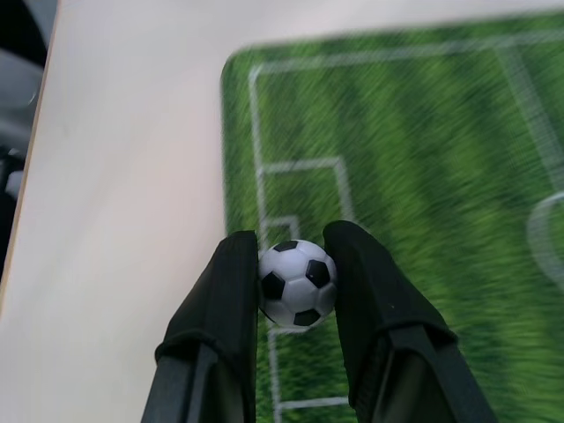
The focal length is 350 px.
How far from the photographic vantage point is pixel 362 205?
0.396ft

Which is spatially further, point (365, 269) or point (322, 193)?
point (322, 193)

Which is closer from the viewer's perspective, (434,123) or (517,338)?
(517,338)

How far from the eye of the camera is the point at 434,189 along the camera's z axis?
0.120 m

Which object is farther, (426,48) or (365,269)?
(426,48)

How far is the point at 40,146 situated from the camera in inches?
5.45

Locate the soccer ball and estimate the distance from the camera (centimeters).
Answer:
[297, 282], 8.0 centimeters

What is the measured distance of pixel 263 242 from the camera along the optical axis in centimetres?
11.9

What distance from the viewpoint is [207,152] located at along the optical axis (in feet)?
0.442

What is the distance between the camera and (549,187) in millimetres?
117

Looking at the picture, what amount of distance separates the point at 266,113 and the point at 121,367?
10.2cm

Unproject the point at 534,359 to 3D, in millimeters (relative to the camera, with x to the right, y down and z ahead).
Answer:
(74, 43, 99)

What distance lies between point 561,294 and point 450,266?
0.033 m

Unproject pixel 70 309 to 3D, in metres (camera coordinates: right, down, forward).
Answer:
(-0.070, 0.034, 0.116)

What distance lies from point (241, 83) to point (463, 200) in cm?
9.6

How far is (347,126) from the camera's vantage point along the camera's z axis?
0.434 feet

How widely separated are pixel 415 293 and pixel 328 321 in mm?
47

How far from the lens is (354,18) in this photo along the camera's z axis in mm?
153
